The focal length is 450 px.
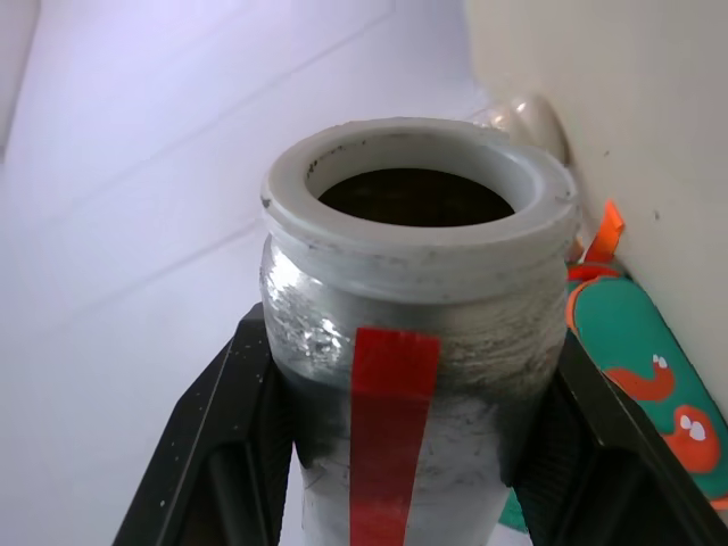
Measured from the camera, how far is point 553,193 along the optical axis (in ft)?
0.202

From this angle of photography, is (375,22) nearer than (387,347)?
No

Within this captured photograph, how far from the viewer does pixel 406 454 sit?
63mm

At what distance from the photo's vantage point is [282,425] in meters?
0.070

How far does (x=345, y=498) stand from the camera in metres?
0.073

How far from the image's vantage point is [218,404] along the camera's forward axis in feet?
0.203

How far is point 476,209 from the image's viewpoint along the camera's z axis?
71 millimetres

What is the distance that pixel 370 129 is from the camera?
0.068 metres

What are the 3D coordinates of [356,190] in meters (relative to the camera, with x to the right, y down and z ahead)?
(-0.002, -0.013, 0.071)

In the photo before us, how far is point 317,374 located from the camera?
61mm

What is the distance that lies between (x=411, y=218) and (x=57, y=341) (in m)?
0.943

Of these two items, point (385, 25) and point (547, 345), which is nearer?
point (547, 345)

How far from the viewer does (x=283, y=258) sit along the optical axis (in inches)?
2.40

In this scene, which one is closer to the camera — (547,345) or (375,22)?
(547,345)

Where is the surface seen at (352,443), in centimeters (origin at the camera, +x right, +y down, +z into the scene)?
(-0.2, 2.4, 6.4)

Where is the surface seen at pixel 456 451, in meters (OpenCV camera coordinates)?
(0.013, 0.025, 0.064)

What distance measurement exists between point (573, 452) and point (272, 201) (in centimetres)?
5.4

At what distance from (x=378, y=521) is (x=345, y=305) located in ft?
0.136

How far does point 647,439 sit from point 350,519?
0.048 metres

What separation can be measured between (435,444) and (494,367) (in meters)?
0.014
